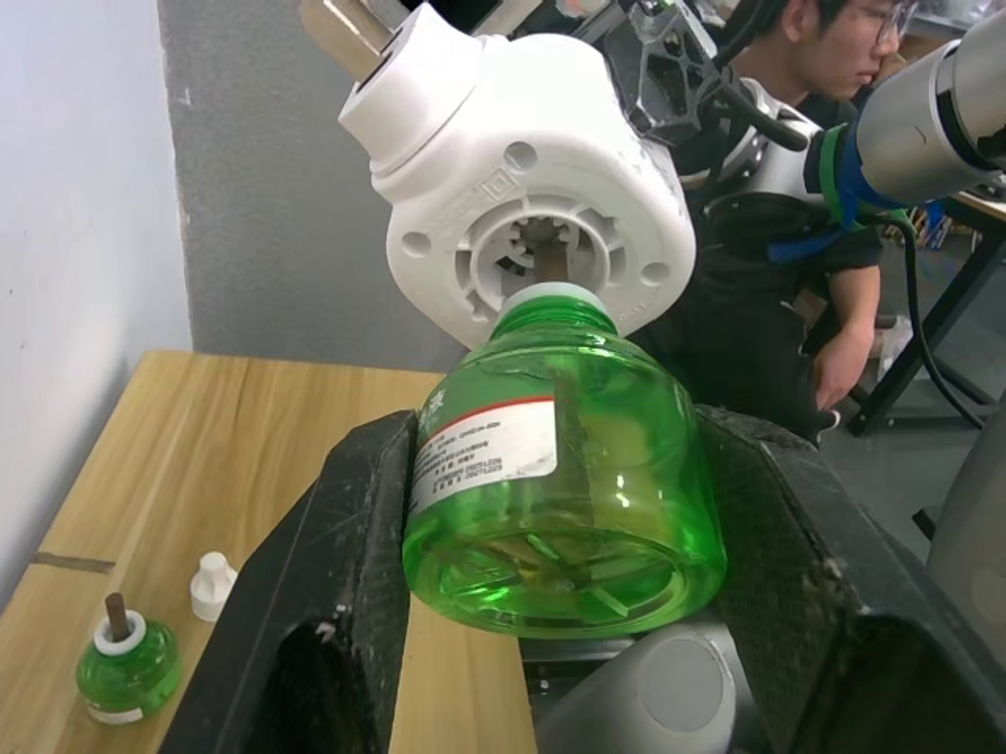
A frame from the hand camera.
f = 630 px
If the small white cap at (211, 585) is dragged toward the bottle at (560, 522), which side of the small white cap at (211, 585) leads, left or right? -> right
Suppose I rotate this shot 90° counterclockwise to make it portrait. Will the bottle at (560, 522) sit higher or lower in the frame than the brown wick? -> higher
